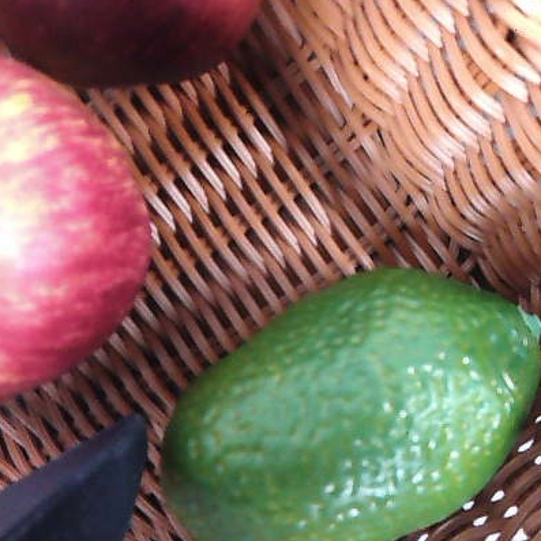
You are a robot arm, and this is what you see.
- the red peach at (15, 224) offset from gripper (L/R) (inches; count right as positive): -2
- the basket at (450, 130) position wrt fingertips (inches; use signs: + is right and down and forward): (1, -2, 1)
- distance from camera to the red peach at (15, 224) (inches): 4
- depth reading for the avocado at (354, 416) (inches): 5
